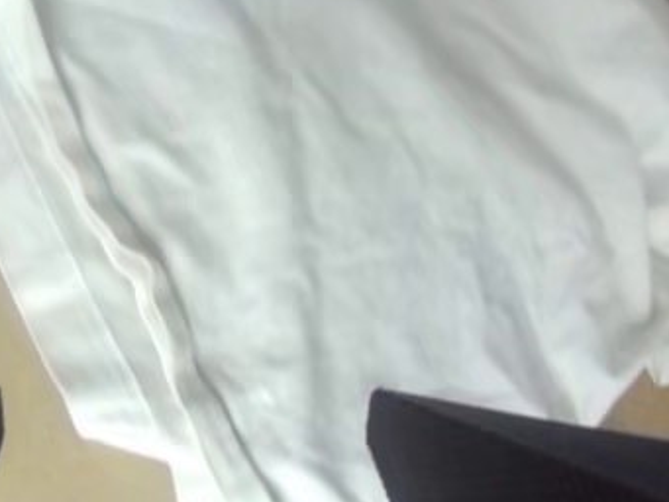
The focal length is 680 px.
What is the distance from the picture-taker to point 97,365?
24.9cm

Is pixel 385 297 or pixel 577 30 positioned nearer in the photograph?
pixel 385 297

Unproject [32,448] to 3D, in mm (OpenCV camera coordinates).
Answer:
(-112, 76, 230)

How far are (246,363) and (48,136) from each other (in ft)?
0.416

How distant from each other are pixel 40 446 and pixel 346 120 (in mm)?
209

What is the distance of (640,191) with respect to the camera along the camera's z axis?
406 mm

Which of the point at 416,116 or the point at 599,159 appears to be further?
the point at 599,159

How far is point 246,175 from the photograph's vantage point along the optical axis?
0.299 meters

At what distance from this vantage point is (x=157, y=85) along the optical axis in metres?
0.288

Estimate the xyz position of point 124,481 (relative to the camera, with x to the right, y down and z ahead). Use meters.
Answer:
(-0.079, 0.091, 0.245)

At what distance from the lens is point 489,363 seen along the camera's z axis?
0.345 m

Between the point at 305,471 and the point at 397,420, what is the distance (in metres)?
0.188

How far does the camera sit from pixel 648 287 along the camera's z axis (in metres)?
0.406

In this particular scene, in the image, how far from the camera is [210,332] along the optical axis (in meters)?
0.276

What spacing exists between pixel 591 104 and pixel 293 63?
0.217m

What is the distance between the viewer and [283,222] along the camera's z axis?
0.303 metres

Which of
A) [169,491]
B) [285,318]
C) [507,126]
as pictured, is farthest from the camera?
[507,126]

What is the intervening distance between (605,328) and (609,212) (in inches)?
2.80

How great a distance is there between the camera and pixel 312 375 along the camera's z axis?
29.3 centimetres

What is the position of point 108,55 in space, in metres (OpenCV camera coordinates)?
(-0.098, -0.088, 0.280)

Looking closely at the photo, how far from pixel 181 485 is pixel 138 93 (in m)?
0.169

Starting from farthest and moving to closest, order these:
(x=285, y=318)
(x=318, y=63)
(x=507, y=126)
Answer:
(x=507, y=126)
(x=318, y=63)
(x=285, y=318)
